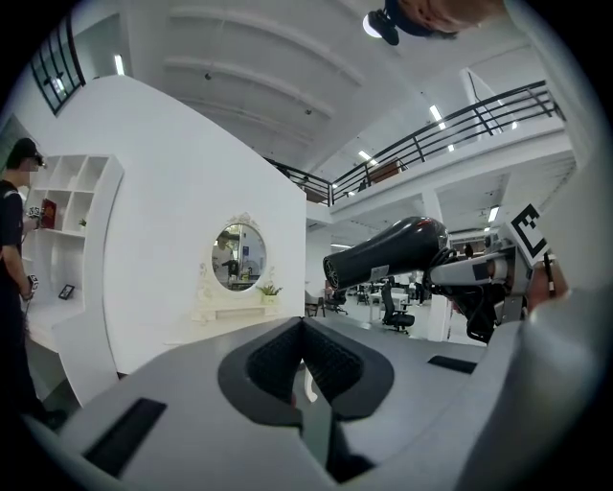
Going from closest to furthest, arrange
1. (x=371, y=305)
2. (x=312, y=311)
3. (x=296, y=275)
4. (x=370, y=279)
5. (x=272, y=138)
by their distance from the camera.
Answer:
(x=370, y=279), (x=296, y=275), (x=312, y=311), (x=371, y=305), (x=272, y=138)

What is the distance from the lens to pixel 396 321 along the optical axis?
229.6cm

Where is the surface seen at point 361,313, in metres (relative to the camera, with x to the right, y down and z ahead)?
(1.761, 2.035, 3.959)

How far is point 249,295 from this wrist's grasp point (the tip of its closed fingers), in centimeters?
118.3

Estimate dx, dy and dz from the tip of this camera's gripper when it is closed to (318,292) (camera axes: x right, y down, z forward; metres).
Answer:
(0.485, 1.448, 4.433)

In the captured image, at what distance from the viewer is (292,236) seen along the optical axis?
4.842ft

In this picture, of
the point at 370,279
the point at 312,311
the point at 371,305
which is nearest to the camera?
the point at 370,279

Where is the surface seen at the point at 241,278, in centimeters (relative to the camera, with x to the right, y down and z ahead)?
(-51.6, 27.6, 114.6)

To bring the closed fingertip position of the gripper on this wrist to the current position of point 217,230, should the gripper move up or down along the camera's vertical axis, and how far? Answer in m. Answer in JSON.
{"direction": "up", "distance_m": 0.176}

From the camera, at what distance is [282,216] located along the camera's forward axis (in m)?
1.43

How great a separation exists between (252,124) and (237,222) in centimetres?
484.2

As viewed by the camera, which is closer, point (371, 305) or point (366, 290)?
point (371, 305)

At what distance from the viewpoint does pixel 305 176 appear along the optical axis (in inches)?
151.68

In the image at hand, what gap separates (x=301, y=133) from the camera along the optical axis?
432.1 cm

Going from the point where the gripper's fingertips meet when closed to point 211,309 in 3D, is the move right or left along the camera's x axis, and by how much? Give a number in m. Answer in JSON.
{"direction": "left", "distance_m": 0.652}

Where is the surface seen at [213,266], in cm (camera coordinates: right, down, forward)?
(-70.5, 15.9, 101.9)

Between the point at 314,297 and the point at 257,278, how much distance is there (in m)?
1.63

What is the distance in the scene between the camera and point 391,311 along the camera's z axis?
251.6 cm

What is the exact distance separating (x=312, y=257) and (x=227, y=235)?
3730 millimetres

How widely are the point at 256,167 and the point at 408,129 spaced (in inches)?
202.85

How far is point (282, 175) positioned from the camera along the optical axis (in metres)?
1.52

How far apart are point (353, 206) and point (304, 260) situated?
2.51 meters

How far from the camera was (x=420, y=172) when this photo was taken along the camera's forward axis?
1.91 metres

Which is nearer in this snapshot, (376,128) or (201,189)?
(201,189)

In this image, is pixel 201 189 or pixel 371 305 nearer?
pixel 201 189

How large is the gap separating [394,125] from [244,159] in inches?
191.68

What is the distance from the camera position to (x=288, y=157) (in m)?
5.36
